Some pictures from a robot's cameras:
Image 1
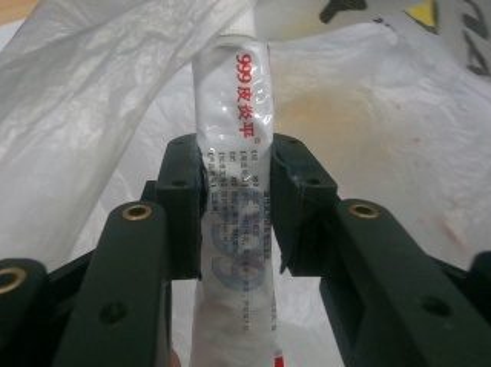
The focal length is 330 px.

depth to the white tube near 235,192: 10.0 cm
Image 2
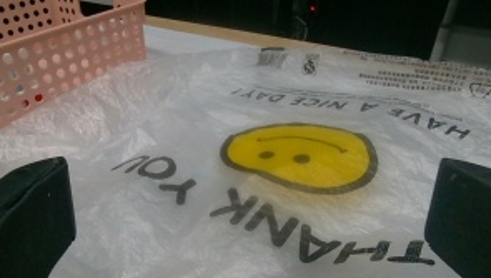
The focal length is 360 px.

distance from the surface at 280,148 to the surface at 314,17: 188.7 cm
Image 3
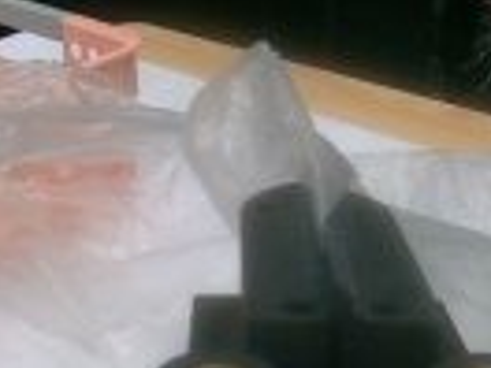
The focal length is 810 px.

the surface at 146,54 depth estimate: 63.9 cm
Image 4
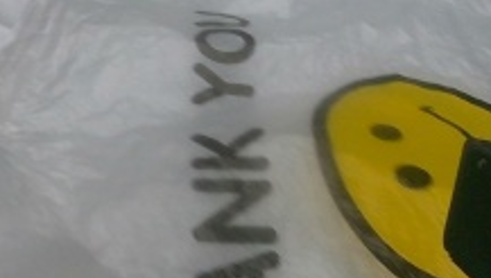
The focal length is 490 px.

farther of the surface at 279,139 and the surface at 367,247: the surface at 279,139
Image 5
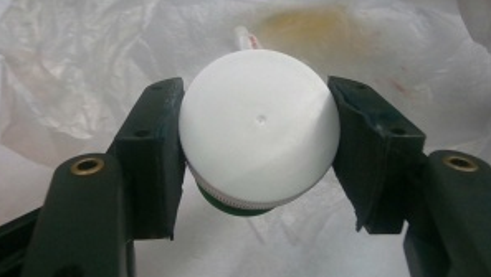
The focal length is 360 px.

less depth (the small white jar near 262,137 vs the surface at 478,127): the small white jar near 262,137
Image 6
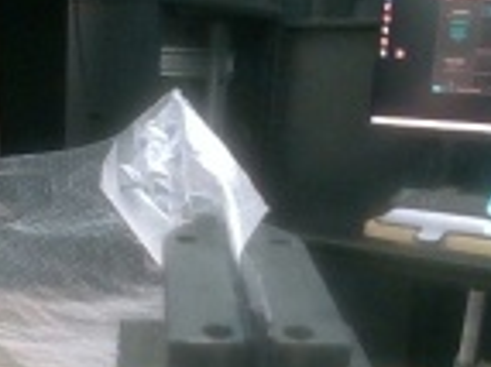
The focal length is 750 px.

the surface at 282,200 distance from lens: 209.9 cm
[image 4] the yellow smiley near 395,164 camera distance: 19.6 cm
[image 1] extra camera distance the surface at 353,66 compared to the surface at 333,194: 23.5 cm
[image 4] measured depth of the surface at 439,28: 25.3 cm
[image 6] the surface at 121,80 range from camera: 155.1 cm
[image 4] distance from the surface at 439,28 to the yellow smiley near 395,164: 9.2 cm
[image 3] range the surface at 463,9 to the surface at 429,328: 189.3 cm
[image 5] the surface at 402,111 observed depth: 29.7 cm
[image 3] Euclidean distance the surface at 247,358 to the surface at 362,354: 1.2 cm
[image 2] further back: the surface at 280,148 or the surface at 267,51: the surface at 267,51
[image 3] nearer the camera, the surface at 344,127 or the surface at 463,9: the surface at 344,127
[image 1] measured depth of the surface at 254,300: 10.6 cm
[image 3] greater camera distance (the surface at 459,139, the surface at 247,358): the surface at 459,139
